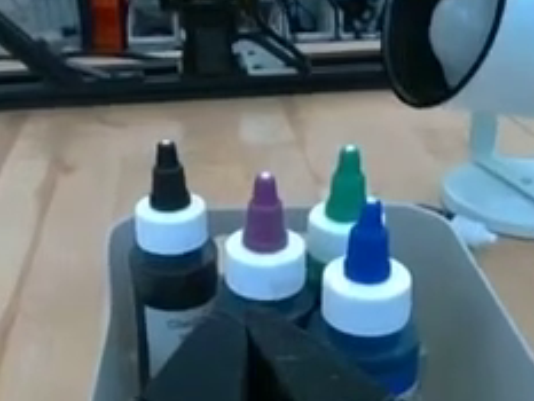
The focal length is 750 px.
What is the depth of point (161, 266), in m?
0.271
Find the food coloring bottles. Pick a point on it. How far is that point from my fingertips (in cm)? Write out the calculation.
Where the fingertips would meet: pixel (241, 333), depth ≈ 10.9 cm
Food coloring bottles: pixel (262, 260), depth ≈ 24.5 cm
Ahead = object depth - fingertip depth = 24.5 - 10.9 = 13.6 cm
Right of the fingertips ≈ 2.0 cm
Down from the fingertips ≈ -0.1 cm
Straight-line distance = √(ahead² + right² + down²) = √(13.6² + 2.0² + (-0.1)²) = 13.7 cm
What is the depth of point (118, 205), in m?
0.512
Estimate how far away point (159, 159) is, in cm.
27.0
